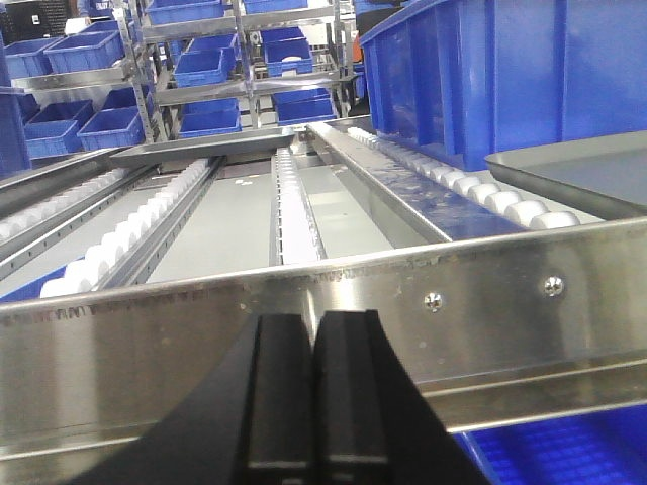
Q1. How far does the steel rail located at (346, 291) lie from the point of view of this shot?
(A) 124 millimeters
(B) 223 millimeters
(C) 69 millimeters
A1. B

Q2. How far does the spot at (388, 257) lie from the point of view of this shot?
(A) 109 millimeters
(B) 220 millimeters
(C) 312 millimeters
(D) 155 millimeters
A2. B

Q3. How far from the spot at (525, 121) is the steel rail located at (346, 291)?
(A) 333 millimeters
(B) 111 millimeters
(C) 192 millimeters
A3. A

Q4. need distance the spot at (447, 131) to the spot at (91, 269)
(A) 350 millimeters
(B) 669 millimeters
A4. A

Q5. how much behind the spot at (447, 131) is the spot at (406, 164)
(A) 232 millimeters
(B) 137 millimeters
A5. B

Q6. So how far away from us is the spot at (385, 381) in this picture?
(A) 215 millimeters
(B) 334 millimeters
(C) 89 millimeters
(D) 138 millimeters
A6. C

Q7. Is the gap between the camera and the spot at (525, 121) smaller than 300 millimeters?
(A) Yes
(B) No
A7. B

